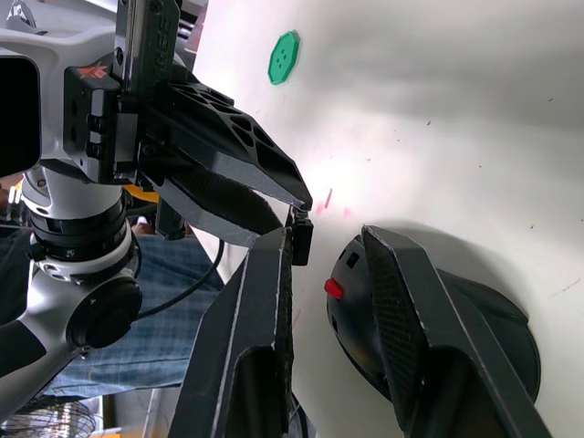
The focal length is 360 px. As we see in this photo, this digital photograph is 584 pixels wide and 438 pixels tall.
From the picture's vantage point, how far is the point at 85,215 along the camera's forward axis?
242mm

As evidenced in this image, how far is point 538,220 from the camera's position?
132 millimetres

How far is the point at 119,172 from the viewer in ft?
0.442

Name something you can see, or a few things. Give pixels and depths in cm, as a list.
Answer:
- receiver [303, 240]: 10.5 cm

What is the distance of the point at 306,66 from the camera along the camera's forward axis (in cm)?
28.6

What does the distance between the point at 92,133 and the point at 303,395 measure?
0.202 m

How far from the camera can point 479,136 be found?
15.6cm

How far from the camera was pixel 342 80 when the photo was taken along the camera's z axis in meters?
0.243

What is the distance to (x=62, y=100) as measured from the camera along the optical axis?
13.8cm

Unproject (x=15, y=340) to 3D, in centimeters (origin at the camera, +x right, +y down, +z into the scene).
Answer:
(-21.2, 10.0, 27.6)

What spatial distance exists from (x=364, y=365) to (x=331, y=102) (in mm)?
173

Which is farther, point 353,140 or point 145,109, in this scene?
point 353,140

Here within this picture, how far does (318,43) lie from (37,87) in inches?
8.24

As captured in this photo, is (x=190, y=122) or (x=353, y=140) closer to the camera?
(x=190, y=122)

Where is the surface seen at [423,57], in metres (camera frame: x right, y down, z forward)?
(0.074, -0.083, 0.187)

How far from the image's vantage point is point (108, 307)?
28.9 cm

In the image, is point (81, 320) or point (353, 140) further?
point (81, 320)

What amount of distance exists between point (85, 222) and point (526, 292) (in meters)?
0.258
